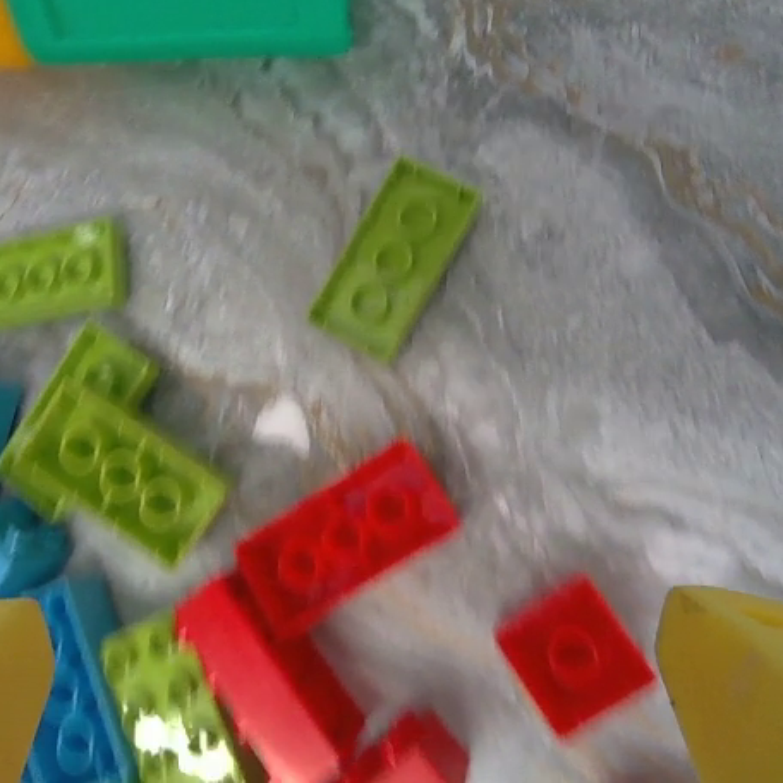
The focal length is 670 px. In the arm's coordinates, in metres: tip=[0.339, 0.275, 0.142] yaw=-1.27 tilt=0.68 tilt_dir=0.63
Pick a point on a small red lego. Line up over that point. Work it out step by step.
Small red lego: pixel (567, 644)
Where the gripper would land: (450, 556)
Error right in the picture ~ 0.033 m
Error up in the picture ~ -0.022 m
Picture right, in the arm's axes = (cos(yaw), sin(yaw)) = (cos(-1.27), sin(-1.27)) = (0.296, -0.955)
Picture up, in the arm's axes = (-sin(yaw), cos(yaw)) = (0.955, 0.296)
Move = error right * picture right + error up * picture up = 0.033 * (0.296, -0.955) + (-0.022) * (0.955, 0.296) = (-0.011, -0.038) m
New position = tip + move = (0.339, 0.275) + (-0.011, -0.038) = (0.328, 0.237) m
Length of the move = sqrt((-0.011)**2 + (-0.038)**2) = 0.040 m
Lined up before the move (within 0.02 m)? 0.040 >= 0.02, so no
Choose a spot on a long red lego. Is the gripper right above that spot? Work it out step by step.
Long red lego: pixel (349, 533)
Where the gripper would land: (450, 556)
Error right in the picture ~ -0.028 m
Error up in the picture ~ 0.009 m
Picture right, in the arm's axes = (cos(yaw), sin(yaw)) = (cos(-1.27), sin(-1.27)) = (0.296, -0.955)
Picture up, in the arm's axes = (-sin(yaw), cos(yaw)) = (0.955, 0.296)
Move = error right * picture right + error up * picture up = -0.028 * (0.296, -0.955) + 0.009 * (0.955, 0.296) = (0.000, 0.029) m
New position = tip + move = (0.339, 0.275) + (0.000, 0.029) = (0.339, 0.304) m
Length of the move = sqrt(0.000**2 + 0.029**2) = 0.029 m
Lined up (within 0.02 m)? 0.029 >= 0.02, so no
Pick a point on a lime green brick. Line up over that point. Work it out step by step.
Lime green brick: pixel (418, 220)
Where the gripper would land: (450, 556)
Error right in the picture ~ -0.004 m
Error up in the picture ~ 0.108 m
Picture right, in the arm's axes = (cos(yaw), sin(yaw)) = (cos(-1.27), sin(-1.27)) = (0.296, -0.955)
Picture up, in the arm's axes = (-sin(yaw), cos(yaw)) = (0.955, 0.296)
Move = error right * picture right + error up * picture up = -0.004 * (0.296, -0.955) + 0.108 * (0.955, 0.296) = (0.102, 0.036) m
New position = tip + move = (0.339, 0.275) + (0.102, 0.036) = (0.441, 0.311) m
Length of the move = sqrt(0.102**2 + 0.036**2) = 0.108 m
Lined up before the move (within 0.02 m)? 0.108 >= 0.02, so no
